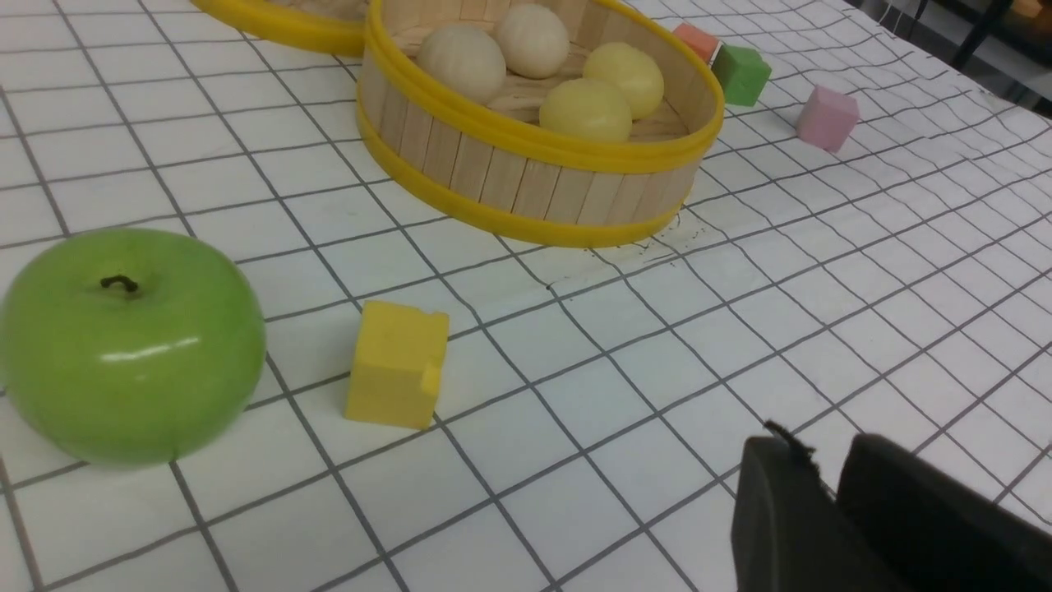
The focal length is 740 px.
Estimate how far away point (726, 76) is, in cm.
60.7
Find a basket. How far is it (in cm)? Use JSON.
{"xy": [538, 186], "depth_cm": 38.2}
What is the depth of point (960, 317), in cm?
46.6
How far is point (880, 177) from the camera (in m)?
0.595
